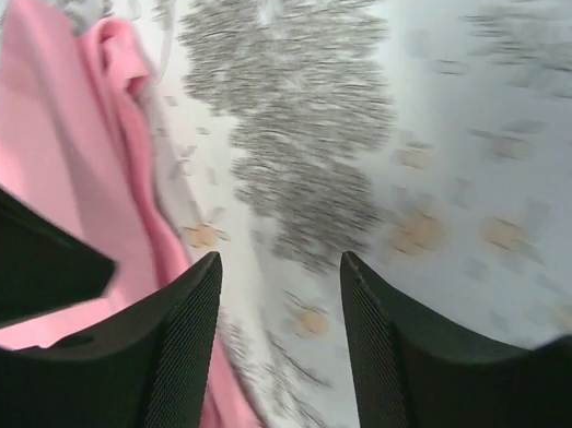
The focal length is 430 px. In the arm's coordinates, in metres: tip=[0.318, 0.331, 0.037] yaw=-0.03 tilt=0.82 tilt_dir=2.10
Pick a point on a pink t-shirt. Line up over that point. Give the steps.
Pink t-shirt: pixel (54, 158)
Where the gripper would land: (308, 244)
Error right in the picture ≈ -0.110 m
Error up in the picture ≈ 0.032 m
Picture right, in the arm's axes = (cos(yaw), sin(yaw)) = (cos(-0.03), sin(-0.03)) = (1.000, -0.030)
Picture up, in the arm's axes = (-sin(yaw), cos(yaw)) = (0.030, 1.000)
Move = error right · picture right + error up · picture up = -0.110 · (1.000, -0.030) + 0.032 · (0.030, 1.000) = (-0.109, 0.035) m
New position = tip + move = (0.318, 0.331) + (-0.109, 0.035) = (0.209, 0.366) m
Distance to move = √((-0.109)² + 0.035²) = 0.114 m
Lined up to begin with (within 0.02 m)? 0.114 ≥ 0.02, so no
